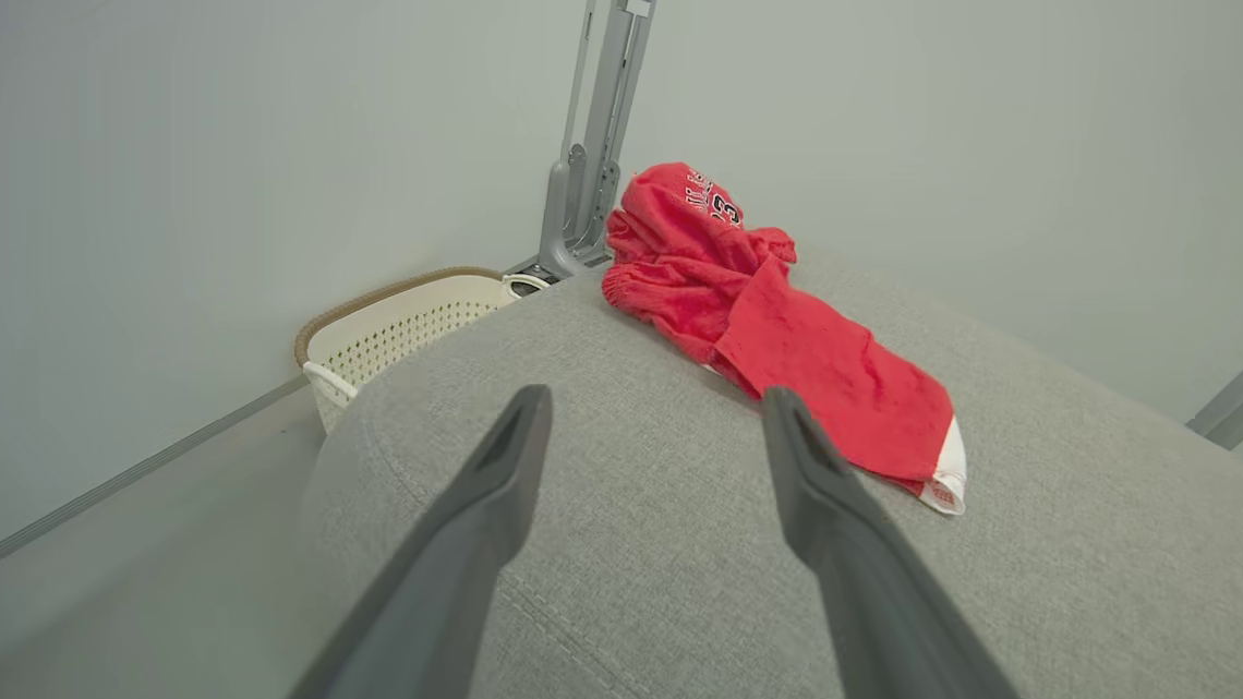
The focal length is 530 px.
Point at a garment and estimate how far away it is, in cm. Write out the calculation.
Pixel: (800, 349)
Edges: (615, 211), (963, 449)
Span in the image = √((963 − 615)² + (449 − 211)²) = 422 px
True span ≈ 25.8 cm
Depth = focal length × true span ÷ span in the image = 530 × 25.8 ÷ 422 = 32.4 cm
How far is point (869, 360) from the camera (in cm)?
30.9
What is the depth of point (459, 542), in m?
0.071
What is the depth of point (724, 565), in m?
0.222
